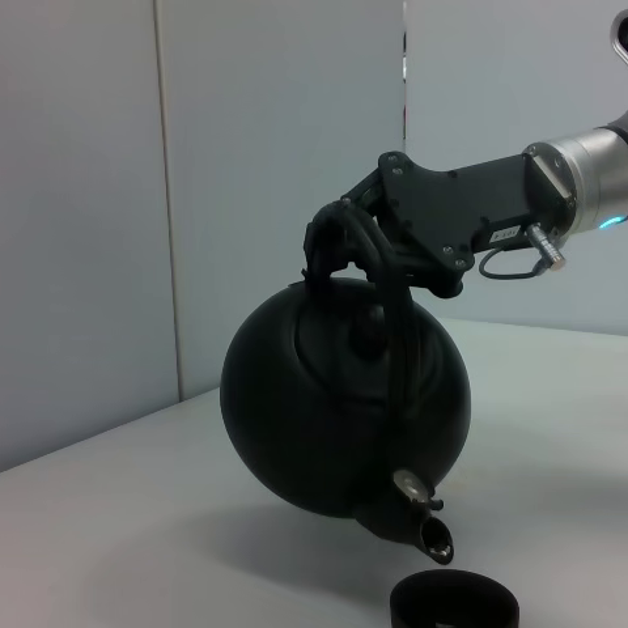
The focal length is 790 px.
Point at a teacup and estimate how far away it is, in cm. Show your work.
Position in the image: (453, 606)
Opposite edges: (390, 598), (516, 598)
Size in pixels = 516 − 390 = 126 px
Real size ≈ 5.1 cm
Depth = focal length × real size / size in pixels = 790 × 5.1 / 126 = 32.0 cm
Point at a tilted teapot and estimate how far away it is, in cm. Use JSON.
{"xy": [338, 406], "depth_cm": 35.5}
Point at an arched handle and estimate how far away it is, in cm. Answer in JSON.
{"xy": [325, 241], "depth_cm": 37.7}
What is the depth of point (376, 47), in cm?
89.8
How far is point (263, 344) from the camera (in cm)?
37.8
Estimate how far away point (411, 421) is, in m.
0.355
